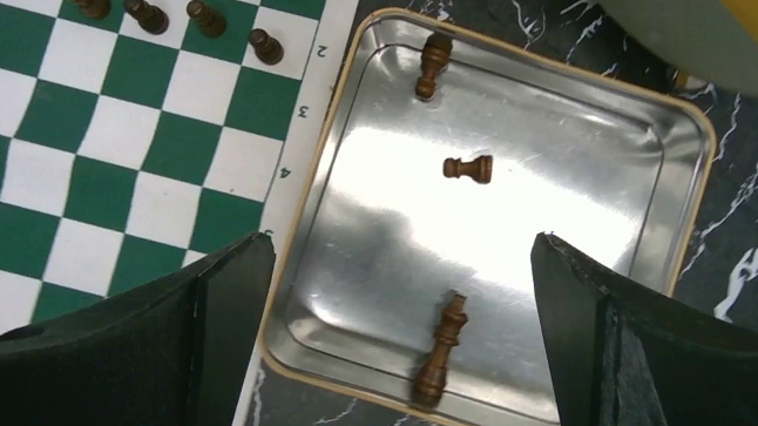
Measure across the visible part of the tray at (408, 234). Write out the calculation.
True size ≈ 18.1 cm
Opposite edges: (427, 418), (546, 60)
Apparent size = sqrt((546 - 427)^2 + (418 - 60)^2) = 377 px
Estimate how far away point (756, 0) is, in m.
0.193
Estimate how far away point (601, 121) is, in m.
0.297
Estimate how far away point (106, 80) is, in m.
0.291
